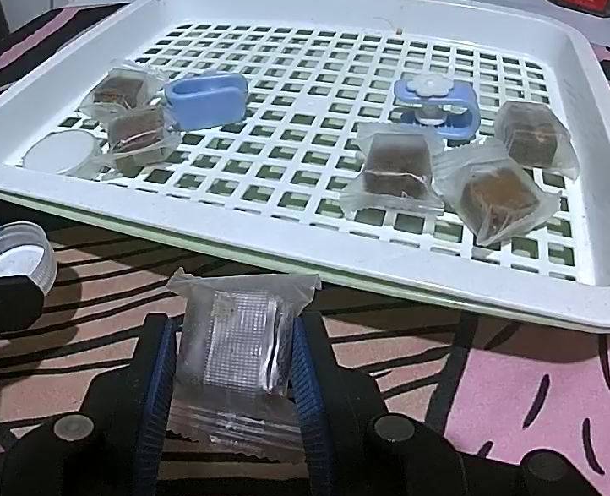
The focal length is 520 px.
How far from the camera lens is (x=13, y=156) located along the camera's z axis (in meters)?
0.241

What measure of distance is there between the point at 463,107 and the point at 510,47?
0.127m

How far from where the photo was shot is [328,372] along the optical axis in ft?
0.328

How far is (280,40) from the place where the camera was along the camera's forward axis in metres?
0.332

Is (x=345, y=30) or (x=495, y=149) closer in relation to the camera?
(x=495, y=149)

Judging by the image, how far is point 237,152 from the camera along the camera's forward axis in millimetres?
238

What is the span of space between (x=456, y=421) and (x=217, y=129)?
178 mm

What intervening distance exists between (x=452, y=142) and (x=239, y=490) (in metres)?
0.181

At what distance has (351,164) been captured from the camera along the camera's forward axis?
23.0 centimetres

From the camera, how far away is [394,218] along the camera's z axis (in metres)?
0.203

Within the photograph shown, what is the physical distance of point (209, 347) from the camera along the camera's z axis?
0.125 m

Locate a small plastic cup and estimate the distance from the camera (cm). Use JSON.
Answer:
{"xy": [10, 258], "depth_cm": 17.1}

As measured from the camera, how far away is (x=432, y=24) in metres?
0.325

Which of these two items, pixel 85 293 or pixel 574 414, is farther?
pixel 85 293

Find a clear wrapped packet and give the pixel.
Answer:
(236, 343)

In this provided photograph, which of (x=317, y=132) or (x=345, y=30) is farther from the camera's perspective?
(x=345, y=30)

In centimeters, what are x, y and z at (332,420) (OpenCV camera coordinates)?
(0.5, 3.0, 8.6)

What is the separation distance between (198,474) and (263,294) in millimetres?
61

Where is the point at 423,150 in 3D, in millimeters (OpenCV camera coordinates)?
(49, -39, 206)
